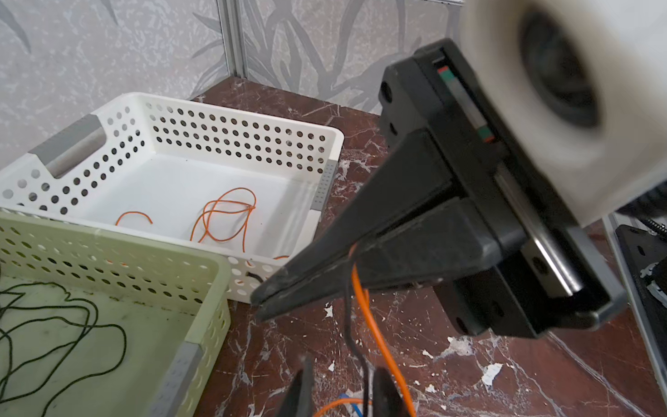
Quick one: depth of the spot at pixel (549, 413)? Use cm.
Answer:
25.3 centimeters
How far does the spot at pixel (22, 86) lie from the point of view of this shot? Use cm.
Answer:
39.1 centimeters
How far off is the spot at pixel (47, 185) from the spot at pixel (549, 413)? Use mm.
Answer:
523 millimeters
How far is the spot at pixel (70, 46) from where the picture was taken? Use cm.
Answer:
42.6 centimeters
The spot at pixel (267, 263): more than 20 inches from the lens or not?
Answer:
no
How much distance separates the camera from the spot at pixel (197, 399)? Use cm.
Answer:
23.7 centimeters
